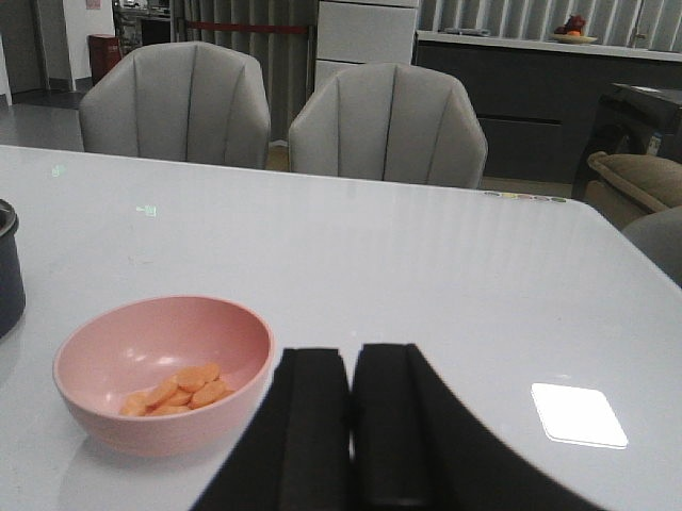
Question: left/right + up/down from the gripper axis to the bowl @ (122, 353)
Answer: left by 5.9 in, down by 4.9 in

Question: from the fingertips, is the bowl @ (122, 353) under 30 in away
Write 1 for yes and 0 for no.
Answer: 1

